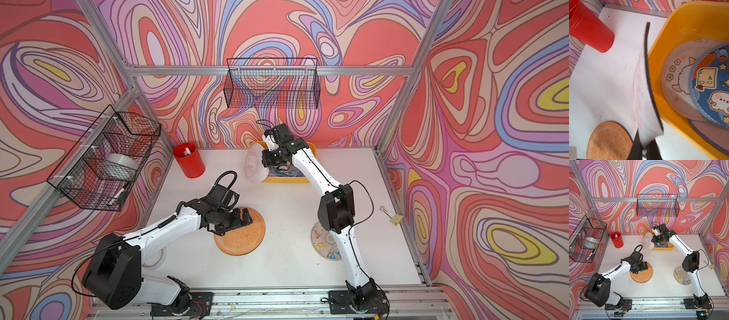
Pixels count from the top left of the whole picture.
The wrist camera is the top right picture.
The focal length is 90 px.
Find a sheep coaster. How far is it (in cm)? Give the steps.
Position in the image: (677, 77)
Edge pixels: (681, 115), (693, 40)
Apparent size = √((693 − 681)² + (115 − 40)²) = 76 px
Actual size ≈ 20.0 cm
Distance from the camera = focal length × actual size ÷ apparent size = 90 × 20.0 ÷ 76 = 23.7 cm
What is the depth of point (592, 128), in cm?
34.7
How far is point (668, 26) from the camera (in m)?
0.23
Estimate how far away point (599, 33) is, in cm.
33.8
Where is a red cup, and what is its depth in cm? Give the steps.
Position in the image: (584, 26)
Edge pixels: (578, 39), (594, 14)
Apparent size = √((594 − 578)² + (39 − 14)²) = 30 px
Actual size ≈ 10.1 cm
Distance from the camera = focal length × actual size ÷ apparent size = 90 × 10.1 ÷ 30 = 30.3 cm
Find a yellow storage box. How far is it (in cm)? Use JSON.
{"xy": [702, 20], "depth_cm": 23.0}
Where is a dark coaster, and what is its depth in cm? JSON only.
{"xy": [716, 138], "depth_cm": 18.2}
